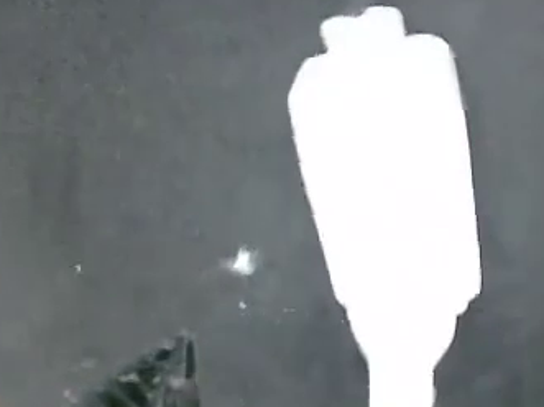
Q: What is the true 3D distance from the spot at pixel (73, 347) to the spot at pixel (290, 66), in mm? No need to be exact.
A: 96 millimeters.
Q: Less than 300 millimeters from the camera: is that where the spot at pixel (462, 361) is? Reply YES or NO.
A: YES.
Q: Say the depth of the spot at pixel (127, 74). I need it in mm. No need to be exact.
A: 158 millimeters.
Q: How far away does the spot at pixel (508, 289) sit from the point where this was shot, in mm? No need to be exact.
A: 169 millimeters.
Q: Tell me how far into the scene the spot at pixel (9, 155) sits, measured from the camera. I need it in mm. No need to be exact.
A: 170 millimeters.
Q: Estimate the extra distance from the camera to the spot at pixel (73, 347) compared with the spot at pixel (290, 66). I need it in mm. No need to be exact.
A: 42 millimeters.
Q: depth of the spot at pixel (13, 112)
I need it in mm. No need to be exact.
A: 165 millimeters.
